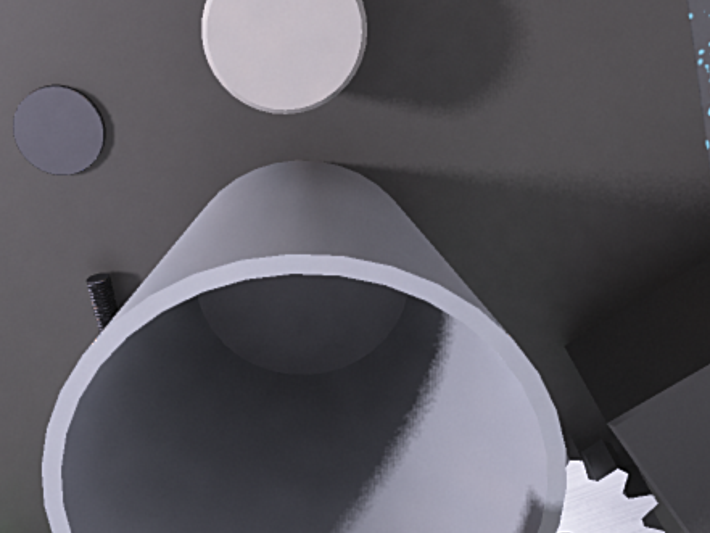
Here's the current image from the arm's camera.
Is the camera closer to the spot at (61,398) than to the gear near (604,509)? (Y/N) Y
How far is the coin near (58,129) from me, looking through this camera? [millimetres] 211
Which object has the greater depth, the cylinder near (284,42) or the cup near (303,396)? cup
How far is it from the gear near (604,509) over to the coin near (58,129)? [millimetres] 164
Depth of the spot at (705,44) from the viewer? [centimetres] 21.4
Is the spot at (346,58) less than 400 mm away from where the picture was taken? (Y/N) Y
